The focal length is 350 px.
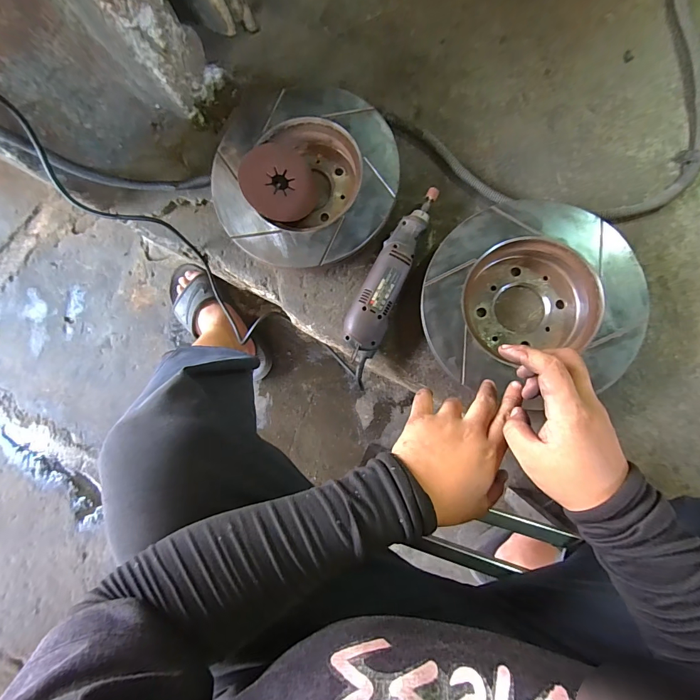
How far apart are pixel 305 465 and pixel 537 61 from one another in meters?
0.77

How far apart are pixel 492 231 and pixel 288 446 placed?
54.3cm

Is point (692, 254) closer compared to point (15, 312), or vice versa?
point (692, 254)

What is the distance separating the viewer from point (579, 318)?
1.466 ft

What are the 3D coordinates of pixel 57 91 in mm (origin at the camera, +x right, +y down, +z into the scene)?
(-354, -313, 429)

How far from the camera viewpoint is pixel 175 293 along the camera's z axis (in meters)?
0.74

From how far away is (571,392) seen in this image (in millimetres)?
252

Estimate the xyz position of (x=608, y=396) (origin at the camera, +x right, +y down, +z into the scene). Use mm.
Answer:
(327, 58, 449)

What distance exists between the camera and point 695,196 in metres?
0.46

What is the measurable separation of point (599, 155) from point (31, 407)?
3.880ft

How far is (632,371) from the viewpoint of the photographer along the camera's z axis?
44.7 centimetres

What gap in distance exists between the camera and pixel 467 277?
443 millimetres

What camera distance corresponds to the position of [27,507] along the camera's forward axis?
80.1 centimetres

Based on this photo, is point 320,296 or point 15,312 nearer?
point 320,296

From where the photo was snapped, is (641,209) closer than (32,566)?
Yes

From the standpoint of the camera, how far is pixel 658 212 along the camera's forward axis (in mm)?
461

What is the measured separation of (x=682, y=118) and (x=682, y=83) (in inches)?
1.92

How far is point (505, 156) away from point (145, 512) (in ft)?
1.93

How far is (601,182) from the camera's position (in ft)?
1.56

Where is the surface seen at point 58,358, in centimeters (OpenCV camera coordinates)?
(-65.7, 1.9, 79.8)

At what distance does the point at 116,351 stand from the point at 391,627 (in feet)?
2.64

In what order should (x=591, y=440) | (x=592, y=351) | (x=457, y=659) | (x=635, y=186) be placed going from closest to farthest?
(x=457, y=659) → (x=591, y=440) → (x=592, y=351) → (x=635, y=186)

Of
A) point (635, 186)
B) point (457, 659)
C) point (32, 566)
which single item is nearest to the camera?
point (457, 659)
